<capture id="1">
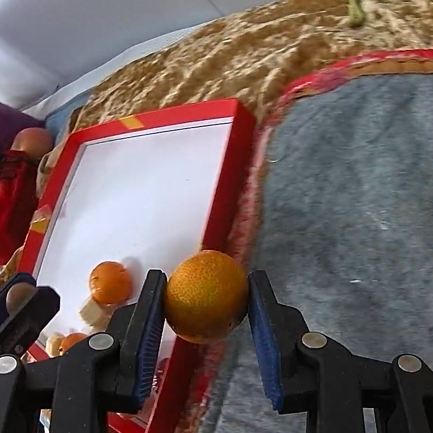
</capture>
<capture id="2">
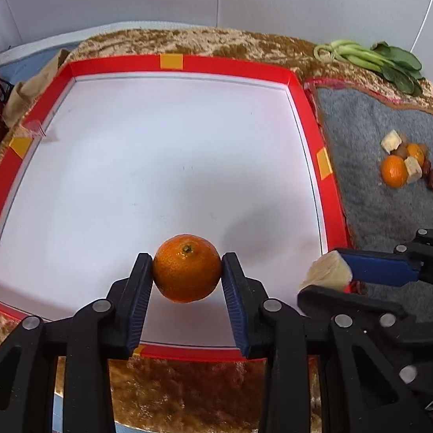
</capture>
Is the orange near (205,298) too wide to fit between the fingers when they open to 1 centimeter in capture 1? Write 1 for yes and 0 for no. 1
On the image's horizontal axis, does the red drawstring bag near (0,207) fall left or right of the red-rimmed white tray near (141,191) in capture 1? left
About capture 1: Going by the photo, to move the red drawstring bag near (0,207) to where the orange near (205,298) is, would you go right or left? right
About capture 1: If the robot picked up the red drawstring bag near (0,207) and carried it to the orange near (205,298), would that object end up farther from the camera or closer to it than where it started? closer
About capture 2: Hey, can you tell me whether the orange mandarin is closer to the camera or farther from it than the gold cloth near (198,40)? closer
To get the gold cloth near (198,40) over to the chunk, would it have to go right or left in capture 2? right
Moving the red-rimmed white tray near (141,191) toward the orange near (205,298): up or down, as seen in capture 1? down
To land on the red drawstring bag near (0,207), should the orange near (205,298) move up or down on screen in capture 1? up
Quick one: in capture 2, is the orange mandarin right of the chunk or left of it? left
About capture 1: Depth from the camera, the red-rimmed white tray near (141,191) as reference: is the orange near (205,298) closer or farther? closer
